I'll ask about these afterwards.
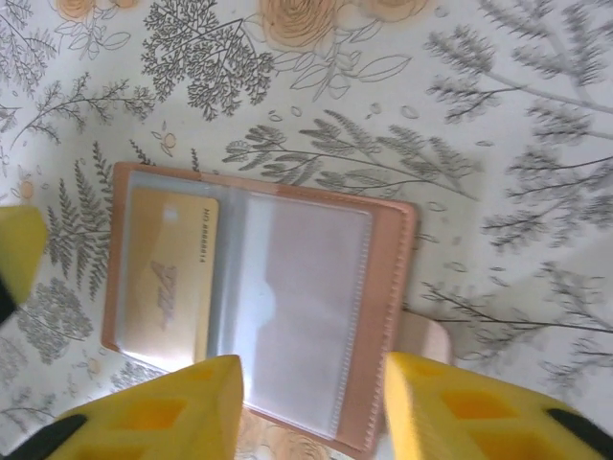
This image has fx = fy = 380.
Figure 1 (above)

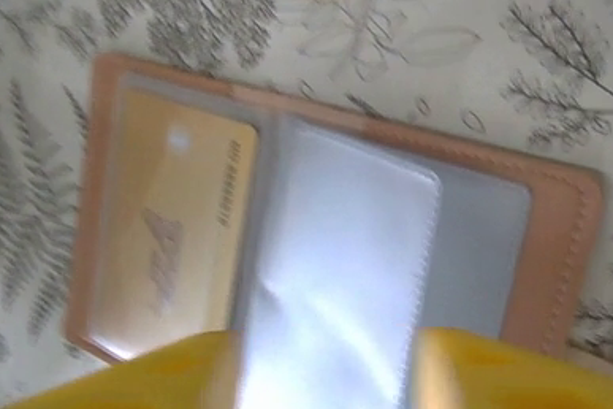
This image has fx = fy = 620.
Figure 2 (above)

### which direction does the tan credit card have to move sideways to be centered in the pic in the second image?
right

